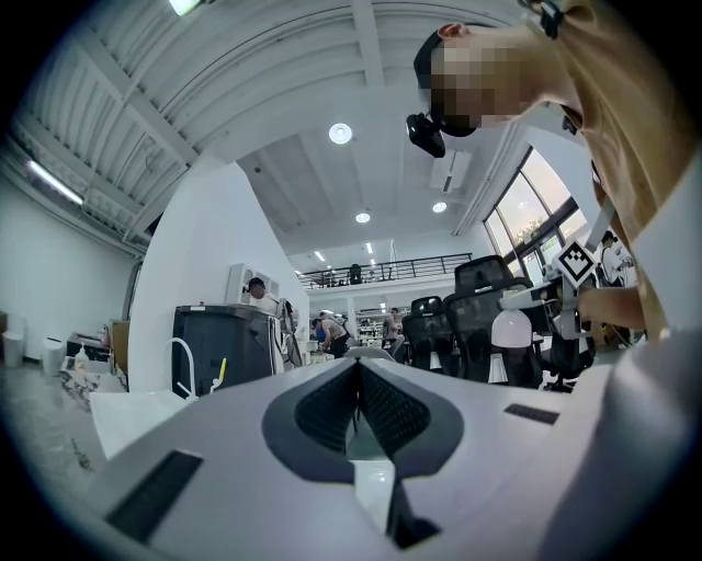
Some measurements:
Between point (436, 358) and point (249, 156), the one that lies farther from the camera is point (249, 156).
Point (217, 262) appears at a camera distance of 193 centimeters.
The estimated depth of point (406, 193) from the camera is 531 centimeters.
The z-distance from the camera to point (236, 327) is 82 centimeters.
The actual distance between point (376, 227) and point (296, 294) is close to 423 centimeters.
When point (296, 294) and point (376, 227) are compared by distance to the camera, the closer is point (296, 294).
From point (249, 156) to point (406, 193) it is 526 centimeters.
